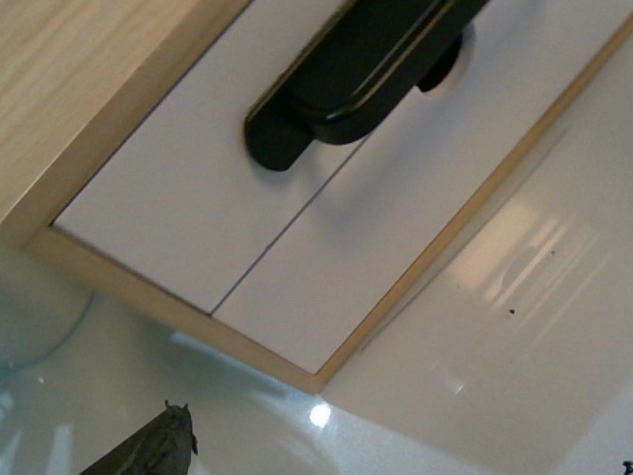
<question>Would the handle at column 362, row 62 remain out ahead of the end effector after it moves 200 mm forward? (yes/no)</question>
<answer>no</answer>
